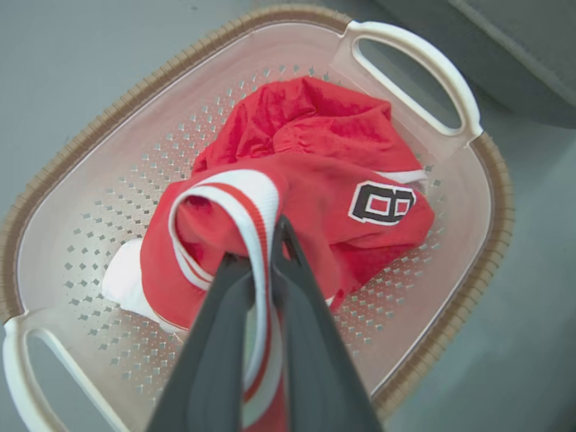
Which is at a greater distance from the camera, the spot at <377, 384> or the white panel located at <125, 281>? Answer: white panel located at <125, 281>
Seen from the camera, which is farther off, the spot at <102, 162> or the spot at <444, 170>? Answer: spot at <444, 170>
How far into the scene is the clothing located at <315, 138>, counting from the camera, in millimetres? Digits only. Answer: 233
Tell me the distance between the camera and the spot at <410, 86>. I need it in millimetres. Digits only. Answer: 372
